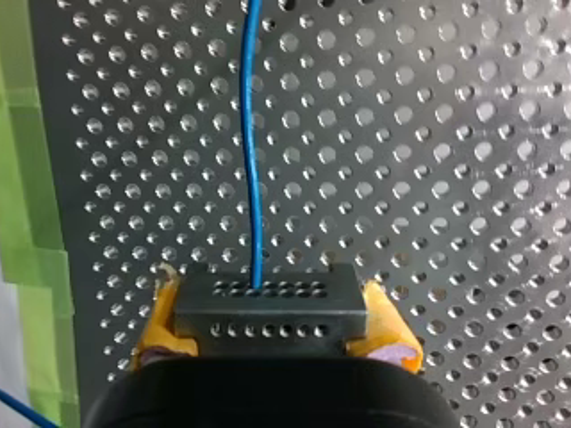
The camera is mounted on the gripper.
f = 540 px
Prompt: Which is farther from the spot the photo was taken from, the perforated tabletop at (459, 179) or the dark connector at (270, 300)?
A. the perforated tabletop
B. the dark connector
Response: A

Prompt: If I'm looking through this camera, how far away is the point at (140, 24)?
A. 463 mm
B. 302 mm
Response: B

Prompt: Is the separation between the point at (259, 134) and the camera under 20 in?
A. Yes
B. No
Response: A

